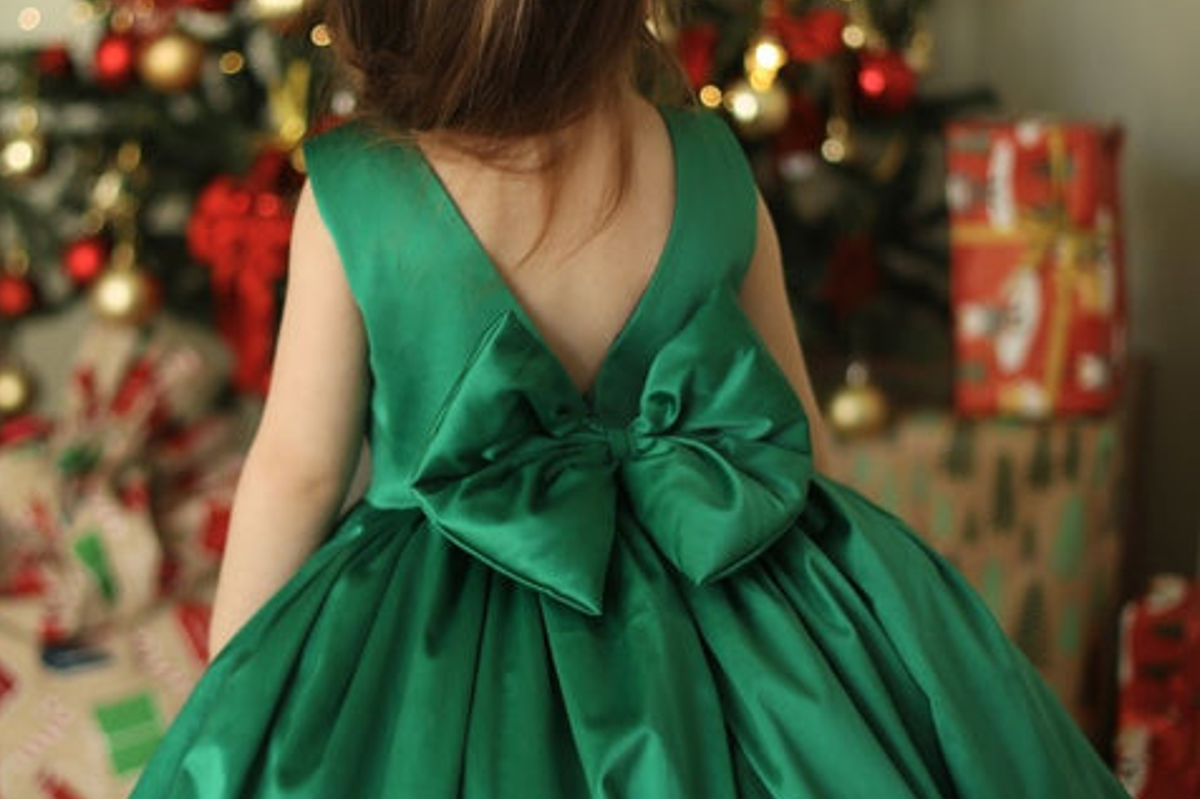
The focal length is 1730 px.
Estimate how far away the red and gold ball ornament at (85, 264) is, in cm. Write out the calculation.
Endpoints: (84, 236), (84, 287)
Actual size ~ 6.4 cm
Size in pixels = 287 - 236 = 51 px
Distance = focal length * actual size / size in pixels = 1730 * 6.4 / 51 = 217.1 cm
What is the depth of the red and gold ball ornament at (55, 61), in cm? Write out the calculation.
Endpoints: (35, 62), (74, 62)
Actual size ~ 5.1 cm
Size in pixels = 74 - 35 = 39 px
Distance = focal length * actual size / size in pixels = 1730 * 5.1 / 39 = 226.2 cm
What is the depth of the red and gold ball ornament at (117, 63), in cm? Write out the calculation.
Endpoints: (114, 32), (114, 86)
Actual size ~ 6.7 cm
Size in pixels = 86 - 32 = 54 px
Distance = focal length * actual size / size in pixels = 1730 * 6.7 / 54 = 214.6 cm
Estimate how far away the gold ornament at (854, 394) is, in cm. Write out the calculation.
Endpoints: (857, 360), (857, 436)
Actual size ~ 8.8 cm
Size in pixels = 436 - 360 = 76 px
Distance = focal length * actual size / size in pixels = 1730 * 8.8 / 76 = 200.3 cm
